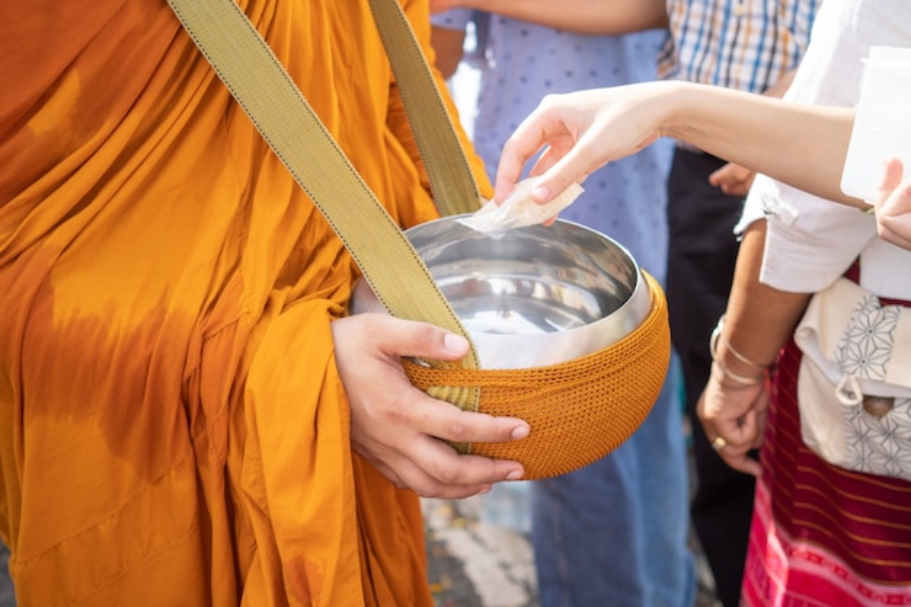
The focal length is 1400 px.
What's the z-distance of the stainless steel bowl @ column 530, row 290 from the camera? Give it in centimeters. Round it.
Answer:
Roughly 117 cm from the viewpoint.
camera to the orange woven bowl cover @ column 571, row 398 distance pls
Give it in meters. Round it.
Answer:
Estimated at 0.98 m.
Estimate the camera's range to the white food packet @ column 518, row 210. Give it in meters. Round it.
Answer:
About 1.03 m from the camera.
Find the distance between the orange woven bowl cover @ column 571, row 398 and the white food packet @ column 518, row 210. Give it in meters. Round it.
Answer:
They're about 0.15 m apart.
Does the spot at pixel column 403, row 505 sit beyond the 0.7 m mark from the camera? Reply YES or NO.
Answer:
YES.
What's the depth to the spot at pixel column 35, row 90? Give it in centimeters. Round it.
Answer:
Close to 97 cm.
